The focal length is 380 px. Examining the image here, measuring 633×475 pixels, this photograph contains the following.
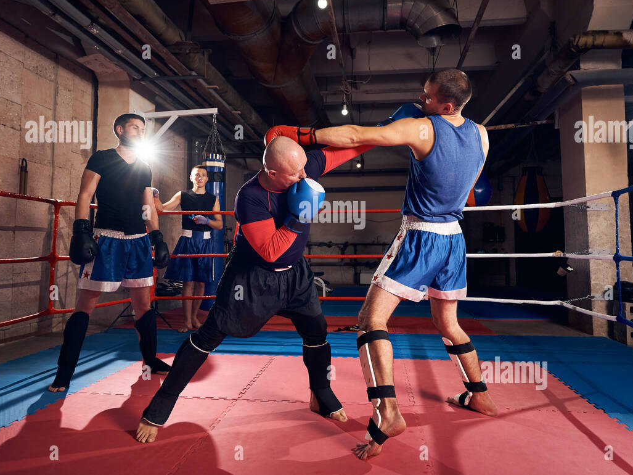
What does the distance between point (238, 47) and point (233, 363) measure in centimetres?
357

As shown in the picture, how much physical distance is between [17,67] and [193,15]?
2.35 m

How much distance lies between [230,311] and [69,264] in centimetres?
397

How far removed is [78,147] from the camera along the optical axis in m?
4.95

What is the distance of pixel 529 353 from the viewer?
3273mm

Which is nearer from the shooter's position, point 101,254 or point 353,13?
point 101,254

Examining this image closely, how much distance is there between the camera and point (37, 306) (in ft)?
14.3

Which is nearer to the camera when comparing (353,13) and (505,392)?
(505,392)

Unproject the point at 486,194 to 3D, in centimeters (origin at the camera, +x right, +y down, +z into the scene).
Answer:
(129, -32, 281)

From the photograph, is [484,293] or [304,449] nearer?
[304,449]

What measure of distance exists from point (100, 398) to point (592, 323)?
15.5 feet

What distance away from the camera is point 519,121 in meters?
6.09

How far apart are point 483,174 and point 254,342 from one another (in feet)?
8.61

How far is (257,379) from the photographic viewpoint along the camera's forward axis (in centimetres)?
263

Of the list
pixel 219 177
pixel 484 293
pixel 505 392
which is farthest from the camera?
pixel 484 293

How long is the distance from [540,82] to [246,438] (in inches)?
208

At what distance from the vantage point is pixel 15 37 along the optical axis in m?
4.16

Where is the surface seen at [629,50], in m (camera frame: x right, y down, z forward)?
(3.52, -2.10, 4.13)

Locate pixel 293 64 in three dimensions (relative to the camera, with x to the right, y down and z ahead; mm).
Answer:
(-295, -2258, 5000)

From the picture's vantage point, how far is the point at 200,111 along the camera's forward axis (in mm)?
5308

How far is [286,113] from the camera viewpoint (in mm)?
6729

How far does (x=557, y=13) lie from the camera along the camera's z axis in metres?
4.73

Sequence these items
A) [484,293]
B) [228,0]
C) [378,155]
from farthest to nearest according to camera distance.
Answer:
[378,155] > [484,293] > [228,0]
